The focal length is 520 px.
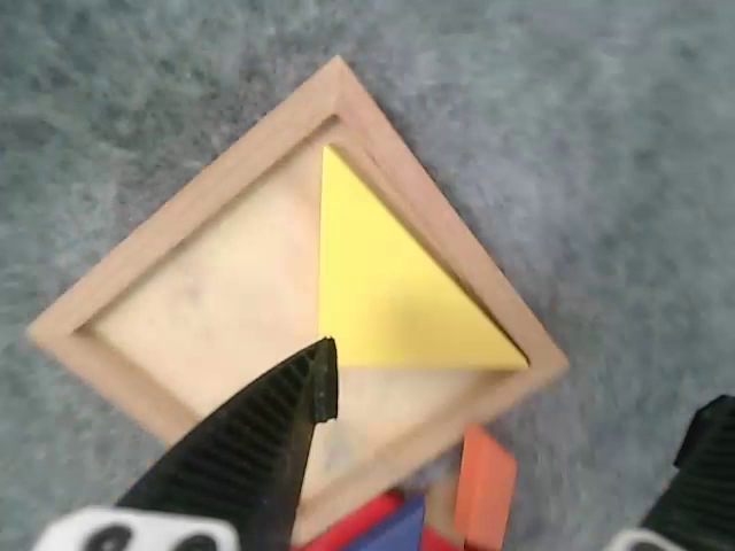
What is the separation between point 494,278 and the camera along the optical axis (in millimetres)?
161

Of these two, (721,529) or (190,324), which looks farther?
(190,324)

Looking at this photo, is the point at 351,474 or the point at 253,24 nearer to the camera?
the point at 253,24

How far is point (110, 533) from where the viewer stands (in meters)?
0.071

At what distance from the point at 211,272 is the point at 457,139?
0.277 feet

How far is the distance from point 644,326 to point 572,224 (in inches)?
1.94

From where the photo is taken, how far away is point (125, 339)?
16.8cm

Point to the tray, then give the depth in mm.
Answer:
[190,198], 150 mm

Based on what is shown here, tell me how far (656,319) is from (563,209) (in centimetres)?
5.6

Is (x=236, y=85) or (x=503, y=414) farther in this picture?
(x=503, y=414)

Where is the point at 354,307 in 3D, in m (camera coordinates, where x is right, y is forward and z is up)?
(-0.002, 0.160, -0.012)

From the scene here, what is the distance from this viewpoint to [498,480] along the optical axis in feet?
0.613

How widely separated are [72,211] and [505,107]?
130 millimetres

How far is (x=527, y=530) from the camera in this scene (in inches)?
8.46

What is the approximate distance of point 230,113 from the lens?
0.146 meters

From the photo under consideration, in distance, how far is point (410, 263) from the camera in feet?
0.512

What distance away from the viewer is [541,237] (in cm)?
16.7

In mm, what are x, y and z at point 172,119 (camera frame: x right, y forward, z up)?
(-52, 146, 42)
